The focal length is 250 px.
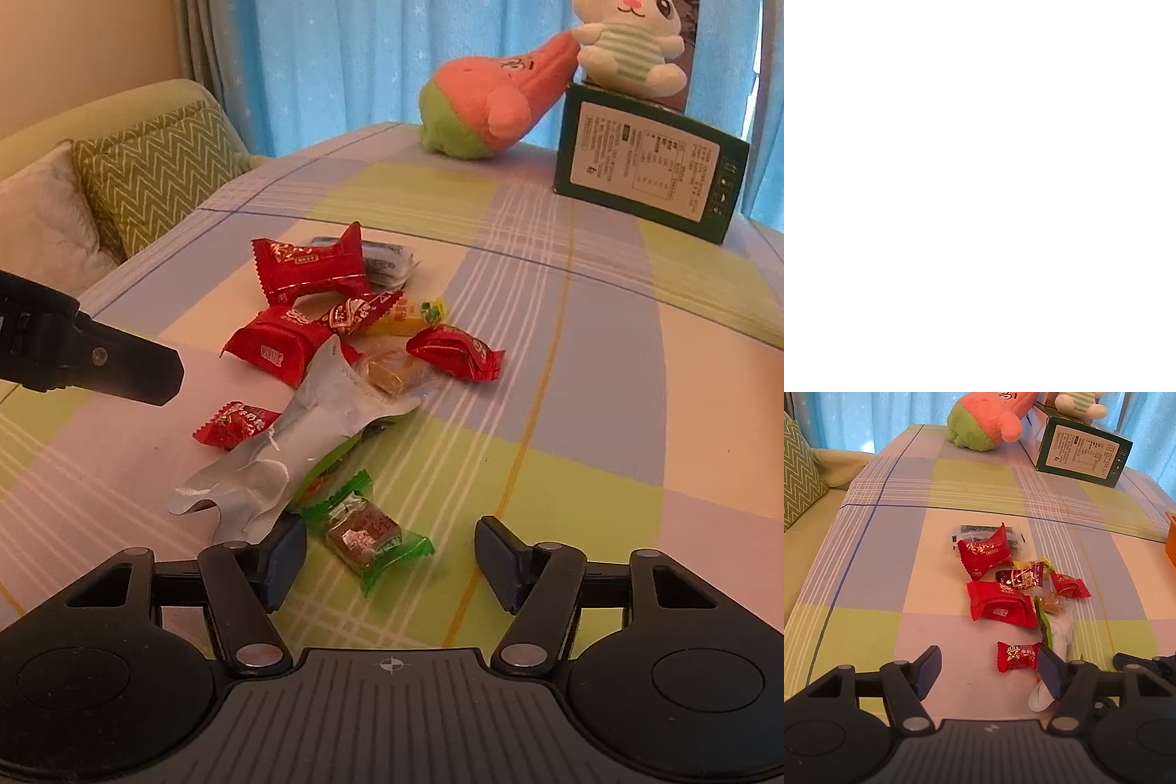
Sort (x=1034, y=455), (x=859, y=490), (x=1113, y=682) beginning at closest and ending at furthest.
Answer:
(x=1113, y=682) → (x=859, y=490) → (x=1034, y=455)

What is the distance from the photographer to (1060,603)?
26.1 centimetres

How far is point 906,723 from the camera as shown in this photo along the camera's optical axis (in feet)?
0.20

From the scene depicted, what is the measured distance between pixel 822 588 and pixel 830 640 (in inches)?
2.61

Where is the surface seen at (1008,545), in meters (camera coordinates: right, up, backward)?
(0.030, 0.046, -0.271)

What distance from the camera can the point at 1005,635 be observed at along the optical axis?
0.782 feet

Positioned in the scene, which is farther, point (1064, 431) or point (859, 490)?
point (1064, 431)

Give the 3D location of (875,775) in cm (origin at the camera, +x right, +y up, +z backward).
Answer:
(-2.3, -4.0, -4.0)

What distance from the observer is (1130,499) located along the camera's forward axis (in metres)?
0.48

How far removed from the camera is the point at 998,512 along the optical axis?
359mm

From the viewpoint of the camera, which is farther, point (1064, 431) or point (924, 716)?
point (1064, 431)

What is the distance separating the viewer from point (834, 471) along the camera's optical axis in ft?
2.82

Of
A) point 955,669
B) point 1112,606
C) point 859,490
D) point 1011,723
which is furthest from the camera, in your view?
point 859,490

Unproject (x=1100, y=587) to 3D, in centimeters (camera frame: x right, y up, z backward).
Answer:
(15.1, 0.2, -29.8)

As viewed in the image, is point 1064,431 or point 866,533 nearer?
point 866,533

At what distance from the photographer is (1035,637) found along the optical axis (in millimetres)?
242

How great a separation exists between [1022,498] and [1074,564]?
5.87 inches

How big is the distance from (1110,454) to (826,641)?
584mm

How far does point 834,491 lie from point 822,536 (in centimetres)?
28.9

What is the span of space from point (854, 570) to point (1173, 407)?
3.214 ft

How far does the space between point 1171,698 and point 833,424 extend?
4.372ft

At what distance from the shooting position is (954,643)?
0.745ft

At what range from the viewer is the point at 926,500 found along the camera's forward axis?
1.167ft
